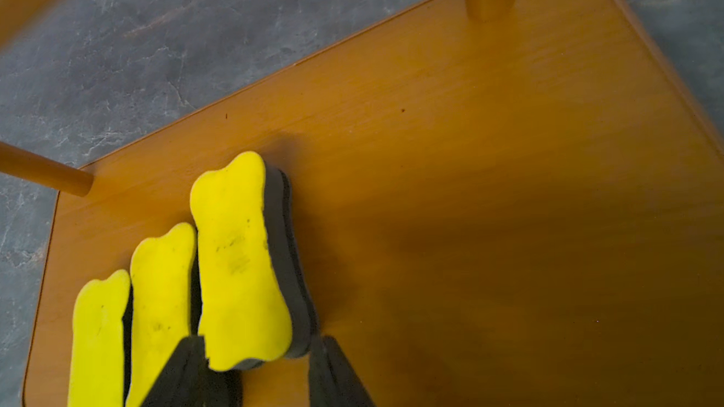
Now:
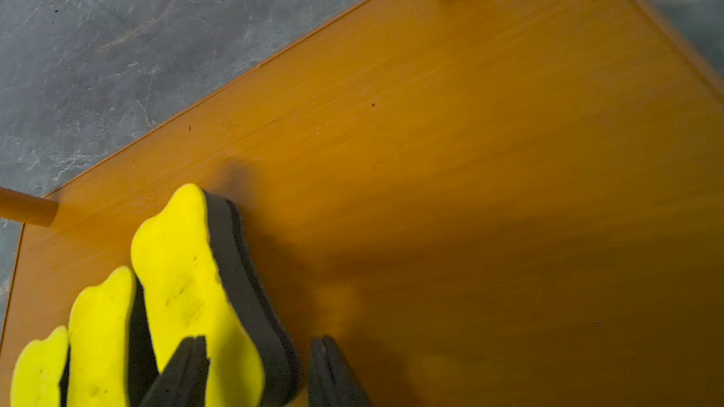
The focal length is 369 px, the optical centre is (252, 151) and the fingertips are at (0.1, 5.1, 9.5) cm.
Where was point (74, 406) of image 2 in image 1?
[138, 337]
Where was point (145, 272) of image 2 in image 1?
[201, 218]
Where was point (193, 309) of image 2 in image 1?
[240, 262]
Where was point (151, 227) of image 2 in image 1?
[212, 179]
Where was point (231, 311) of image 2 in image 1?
[272, 274]
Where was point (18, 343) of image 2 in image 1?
[60, 297]
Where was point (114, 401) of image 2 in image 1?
[177, 336]
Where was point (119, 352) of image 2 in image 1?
[182, 296]
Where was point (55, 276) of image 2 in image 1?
[92, 242]
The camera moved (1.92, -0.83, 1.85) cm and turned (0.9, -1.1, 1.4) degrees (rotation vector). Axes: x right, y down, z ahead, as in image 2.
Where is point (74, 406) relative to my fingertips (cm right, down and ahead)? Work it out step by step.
In image 1: (138, 337)
Lens distortion: small
Without the rotation = (138, 337) rotated by (-0.9, 1.1, -1.4) degrees = (149, 346)
Shift in x = 149 - 74 = 75 px
Pixels from centre = 149 - 252 = -103 px
Depth = (focal length * move right - pixels from centre * move ahead) / shift = (369 * 1.92 - (-103) * 1.85) / 75 = (708.48 - (-190.55)) / 75 = 899.03 / 75 = 12.0 cm
Right of the camera: about -5.8 cm
Down from the camera: about 7.7 cm
Offset = (right, down, depth) - fingertips = (-5.8, 7.7, 12.0) - (0.1, 5.1, 9.5) = (-5.9, 2.6, 2.5) cm
Is that point where the fingertips would close? no
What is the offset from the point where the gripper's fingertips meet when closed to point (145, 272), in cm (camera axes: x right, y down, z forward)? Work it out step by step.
In image 1: (201, 218)
Lens distortion: small
Without the rotation = (201, 218) rotated by (-0.9, 1.1, -1.4) degrees = (210, 225)
Shift in x = 210 - 145 = 65 px
Pixels from centre = 210 - 252 = -42 px
Depth = (focal length * move right - pixels from centre * move ahead) / shift = (369 * 1.92 - (-42) * 1.85) / 65 = (708.48 - (-77.7)) / 65 = 786.18 / 65 = 12.1 cm
Right of the camera: about -3.5 cm
Down from the camera: about 3.7 cm
Offset = (right, down, depth) - fingertips = (-3.5, 3.7, 12.1) - (0.1, 5.1, 9.5) = (-3.6, -1.4, 2.6) cm
Is that point where the fingertips would close? no
